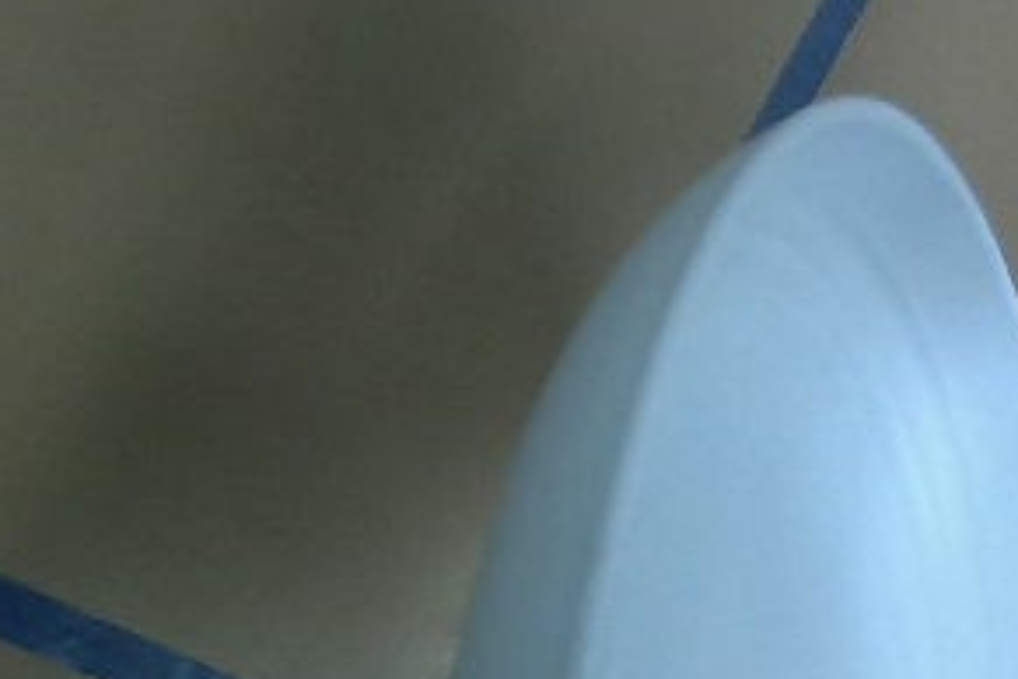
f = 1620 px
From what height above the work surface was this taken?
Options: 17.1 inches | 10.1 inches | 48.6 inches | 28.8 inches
10.1 inches
